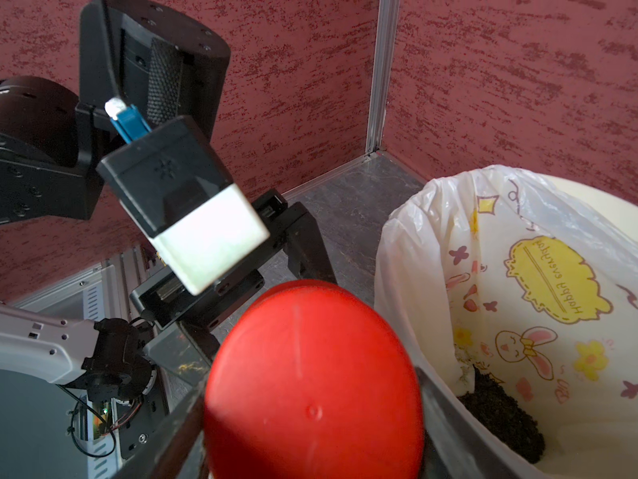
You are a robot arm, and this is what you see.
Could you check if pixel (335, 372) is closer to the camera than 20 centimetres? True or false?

True.

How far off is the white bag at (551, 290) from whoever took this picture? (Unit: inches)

12.0 inches.

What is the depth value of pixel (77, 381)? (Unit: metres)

0.335 metres.

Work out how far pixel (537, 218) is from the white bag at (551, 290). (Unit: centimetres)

8.5 centimetres.

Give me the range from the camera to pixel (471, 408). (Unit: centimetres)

36.8 centimetres.

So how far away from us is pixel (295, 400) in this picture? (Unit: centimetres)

7.2 centimetres.

